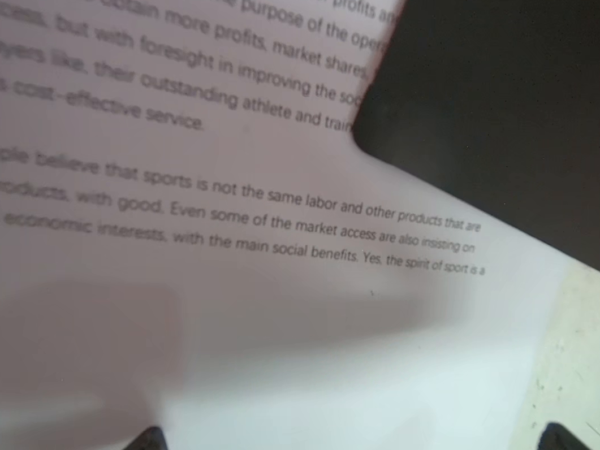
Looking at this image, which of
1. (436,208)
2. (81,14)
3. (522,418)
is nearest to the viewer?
(81,14)

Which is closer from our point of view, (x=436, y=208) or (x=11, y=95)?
(x=11, y=95)

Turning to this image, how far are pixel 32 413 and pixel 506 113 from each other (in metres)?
0.145

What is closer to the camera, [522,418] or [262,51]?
[262,51]

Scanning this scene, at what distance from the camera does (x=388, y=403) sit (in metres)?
0.122

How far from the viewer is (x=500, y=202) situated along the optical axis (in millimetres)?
110

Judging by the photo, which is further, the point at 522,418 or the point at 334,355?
the point at 522,418

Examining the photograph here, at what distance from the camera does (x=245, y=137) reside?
94 millimetres

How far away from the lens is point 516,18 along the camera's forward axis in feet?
0.317

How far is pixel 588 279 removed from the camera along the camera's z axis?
4.90 inches

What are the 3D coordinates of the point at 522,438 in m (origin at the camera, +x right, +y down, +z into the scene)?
(0.089, 0.079, 0.139)

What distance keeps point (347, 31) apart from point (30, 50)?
0.066 metres

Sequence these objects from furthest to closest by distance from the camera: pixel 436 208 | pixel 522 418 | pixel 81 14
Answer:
pixel 522 418 → pixel 436 208 → pixel 81 14

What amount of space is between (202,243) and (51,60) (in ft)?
0.150

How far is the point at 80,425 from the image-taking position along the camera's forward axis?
105mm

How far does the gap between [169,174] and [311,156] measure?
0.034 metres

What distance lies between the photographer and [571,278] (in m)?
0.123

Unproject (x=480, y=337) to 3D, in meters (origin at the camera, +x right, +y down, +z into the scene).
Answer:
(0.063, 0.036, 0.122)

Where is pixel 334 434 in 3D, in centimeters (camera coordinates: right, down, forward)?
(1.2, 6.4, 12.1)

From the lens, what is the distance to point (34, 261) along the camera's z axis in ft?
0.308

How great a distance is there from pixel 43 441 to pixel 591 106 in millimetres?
176

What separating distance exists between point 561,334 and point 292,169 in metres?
0.115

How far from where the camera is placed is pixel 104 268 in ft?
0.317
